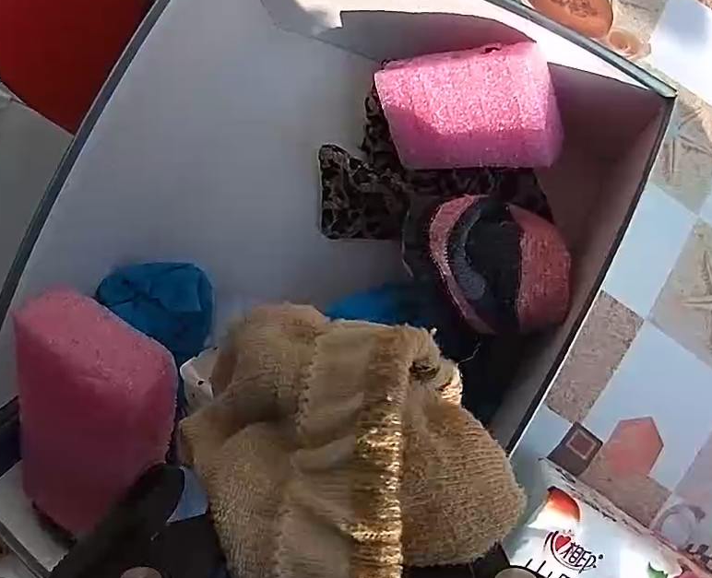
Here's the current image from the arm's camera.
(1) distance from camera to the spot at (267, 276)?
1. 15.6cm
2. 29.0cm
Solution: 2. 29.0cm
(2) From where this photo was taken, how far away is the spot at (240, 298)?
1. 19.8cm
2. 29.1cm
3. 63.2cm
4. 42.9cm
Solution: 2. 29.1cm
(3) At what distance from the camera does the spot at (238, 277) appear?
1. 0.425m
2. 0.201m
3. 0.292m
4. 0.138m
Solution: 3. 0.292m
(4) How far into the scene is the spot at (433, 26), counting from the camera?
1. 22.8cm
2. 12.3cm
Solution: 1. 22.8cm
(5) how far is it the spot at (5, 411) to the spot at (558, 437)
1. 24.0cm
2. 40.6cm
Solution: 1. 24.0cm
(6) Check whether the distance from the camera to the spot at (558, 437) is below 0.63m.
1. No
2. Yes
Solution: 2. Yes
